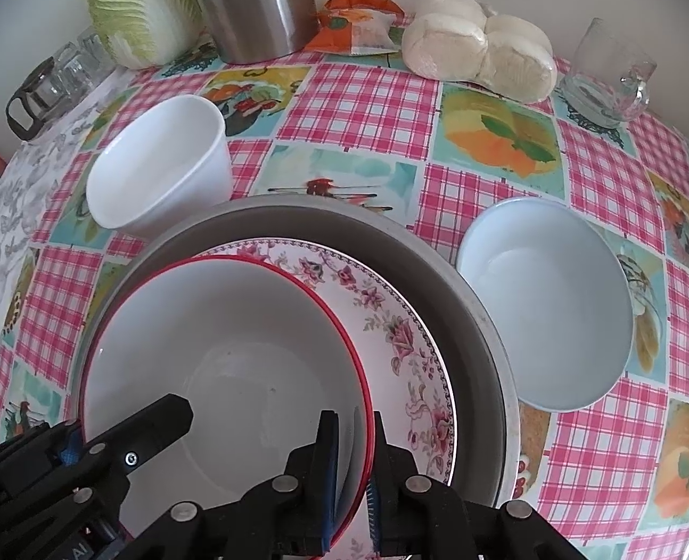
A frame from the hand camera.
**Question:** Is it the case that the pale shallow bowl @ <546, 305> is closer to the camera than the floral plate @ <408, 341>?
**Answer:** Nope.

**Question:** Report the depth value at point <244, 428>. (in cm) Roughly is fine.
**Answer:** Approx. 13 centimetres.

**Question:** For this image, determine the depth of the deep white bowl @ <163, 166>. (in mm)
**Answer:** Approx. 242 millimetres.

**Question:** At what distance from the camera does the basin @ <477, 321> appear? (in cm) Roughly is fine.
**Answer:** Approx. 13 centimetres.

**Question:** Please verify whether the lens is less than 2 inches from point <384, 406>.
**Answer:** Nope.

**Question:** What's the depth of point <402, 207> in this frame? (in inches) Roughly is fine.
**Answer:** Approx. 9 inches.

